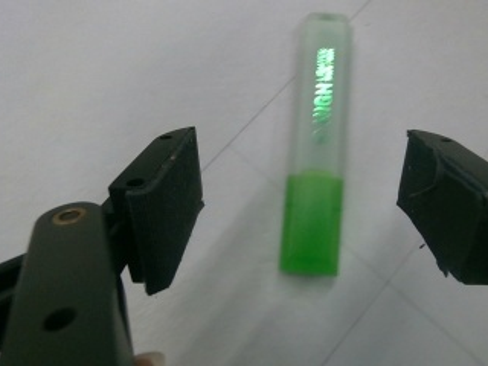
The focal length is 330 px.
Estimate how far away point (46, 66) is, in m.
0.168
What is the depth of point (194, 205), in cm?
10.5
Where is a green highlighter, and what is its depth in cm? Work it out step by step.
Pixel: (314, 153)
Opposite edges: (290, 142), (345, 146)
Apparent size = √((345 − 290)² + (146 − 142)²) = 55 px
Physical size ≈ 2.5 cm
Distance from the camera = focal length × physical size / apparent size = 330 × 2.5 / 55 = 15.0 cm
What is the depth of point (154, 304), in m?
0.135
